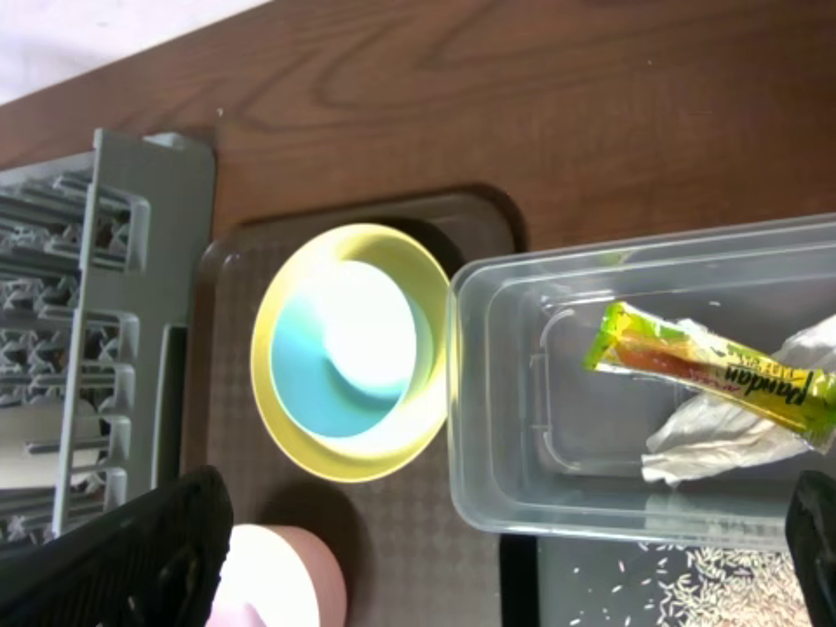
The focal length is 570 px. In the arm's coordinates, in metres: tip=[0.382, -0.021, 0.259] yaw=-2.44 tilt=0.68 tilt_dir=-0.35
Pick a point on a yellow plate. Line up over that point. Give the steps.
Yellow plate: pixel (373, 244)
Spot straight below the gripper: (667, 433)
Offset right in the image ≈ -0.205 m
Offset up in the image ≈ 0.131 m
Image right, in the arm's axes = (cos(yaw), sin(yaw)) = (cos(-2.44), sin(-2.44)) = (-0.764, -0.645)
Image up, in the arm's axes = (-sin(yaw), cos(yaw)) = (0.645, -0.764)
Move = offset right × image right + offset up × image up = -0.205 × (-0.764, -0.645) + 0.131 × (0.645, -0.764) = (0.241, 0.032) m
Goal = tip + move = (0.382, -0.021) + (0.241, 0.032) = (0.623, 0.011) m
Distance to move = √(0.241² + 0.032²) = 0.243 m
Lined up before the move (within 0.02 m)? 0.243 ≥ 0.02, so no
